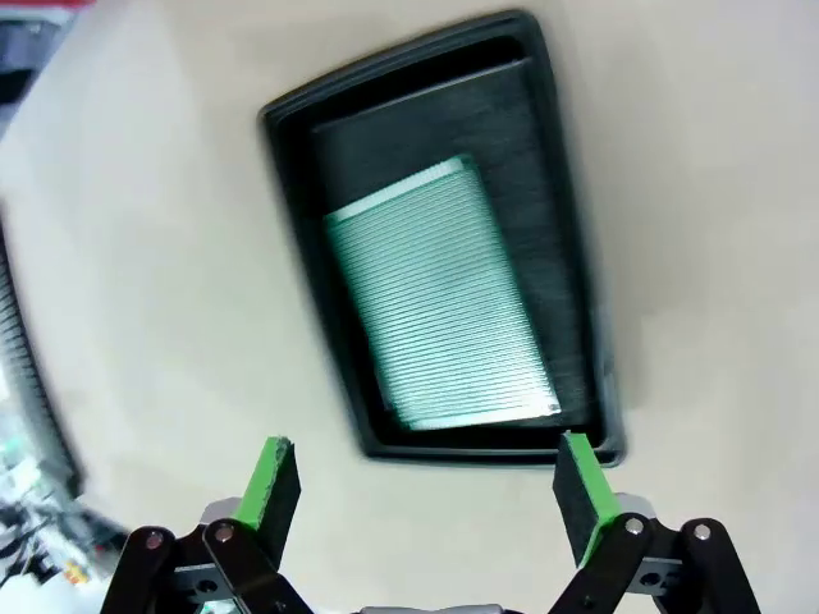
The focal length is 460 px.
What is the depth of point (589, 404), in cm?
19.2
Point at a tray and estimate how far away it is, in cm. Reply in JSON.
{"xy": [312, 244], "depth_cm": 21.9}
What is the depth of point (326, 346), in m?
0.230
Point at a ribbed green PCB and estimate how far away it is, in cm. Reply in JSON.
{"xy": [442, 296], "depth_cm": 21.1}
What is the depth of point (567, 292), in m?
0.185
